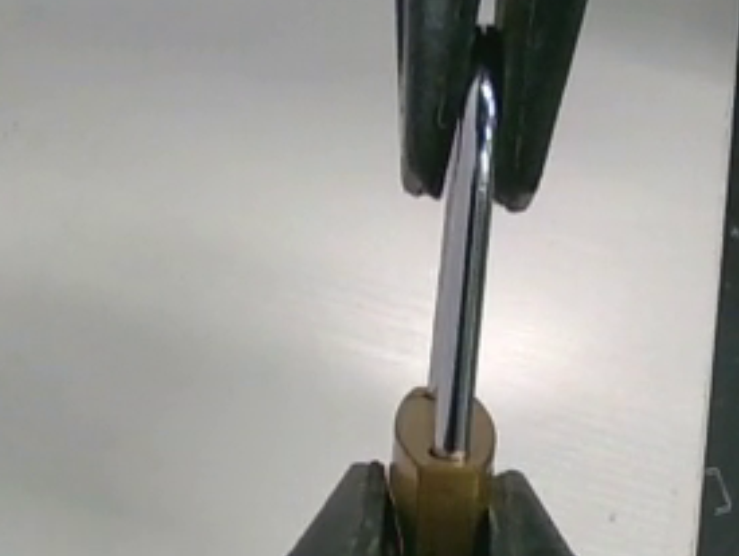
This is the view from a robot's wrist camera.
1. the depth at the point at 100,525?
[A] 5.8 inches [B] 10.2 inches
B
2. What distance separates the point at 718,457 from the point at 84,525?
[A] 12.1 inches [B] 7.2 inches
B
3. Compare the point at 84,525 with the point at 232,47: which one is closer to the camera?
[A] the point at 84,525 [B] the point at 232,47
A
